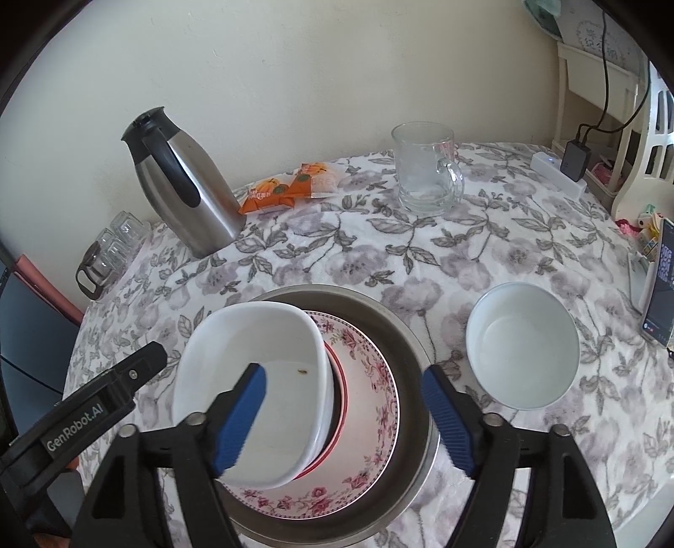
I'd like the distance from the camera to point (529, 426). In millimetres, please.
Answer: 171 mm.
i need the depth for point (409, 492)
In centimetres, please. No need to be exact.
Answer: 13 cm.
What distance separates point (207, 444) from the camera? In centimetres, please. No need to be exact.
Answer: 6 cm.
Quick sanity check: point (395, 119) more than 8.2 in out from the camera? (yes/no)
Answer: Yes.
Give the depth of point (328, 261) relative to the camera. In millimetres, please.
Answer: 331 mm.
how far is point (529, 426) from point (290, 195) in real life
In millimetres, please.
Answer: 443 mm.
